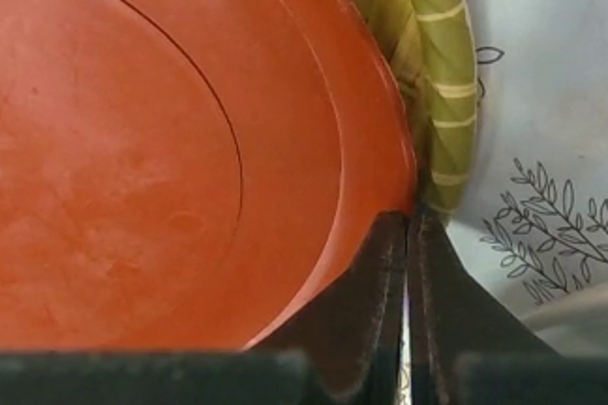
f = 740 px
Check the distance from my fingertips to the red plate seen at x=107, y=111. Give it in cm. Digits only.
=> 6.2
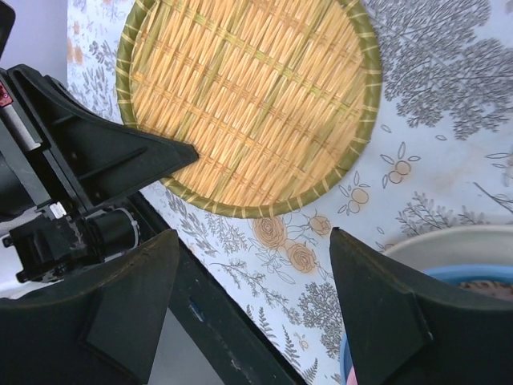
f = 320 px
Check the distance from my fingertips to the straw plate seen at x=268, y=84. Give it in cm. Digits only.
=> 11.7
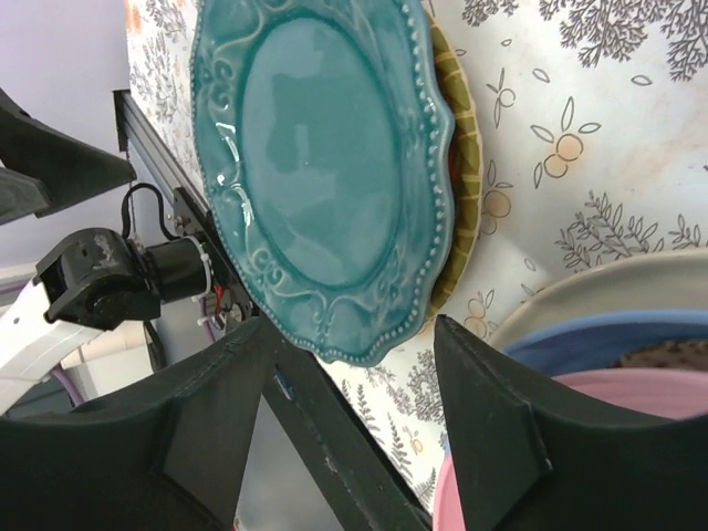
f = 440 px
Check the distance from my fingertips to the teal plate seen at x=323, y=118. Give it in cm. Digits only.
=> 10.4
